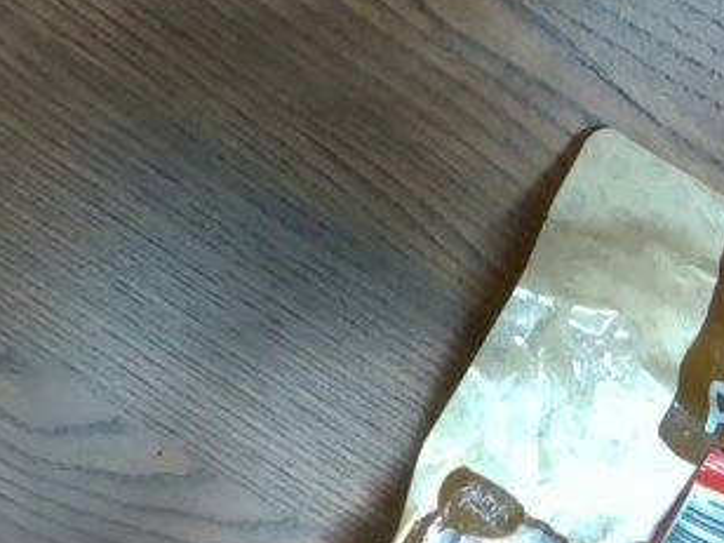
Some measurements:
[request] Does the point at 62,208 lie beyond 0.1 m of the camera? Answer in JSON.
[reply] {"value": true}
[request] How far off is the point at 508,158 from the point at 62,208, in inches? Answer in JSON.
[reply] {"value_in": 5}
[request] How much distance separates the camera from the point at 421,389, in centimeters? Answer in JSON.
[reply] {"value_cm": 22}
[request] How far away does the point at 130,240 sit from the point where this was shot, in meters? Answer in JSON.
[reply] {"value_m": 0.21}
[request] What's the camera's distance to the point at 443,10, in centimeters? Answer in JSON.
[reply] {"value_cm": 18}
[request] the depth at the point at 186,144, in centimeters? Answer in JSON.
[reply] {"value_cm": 20}
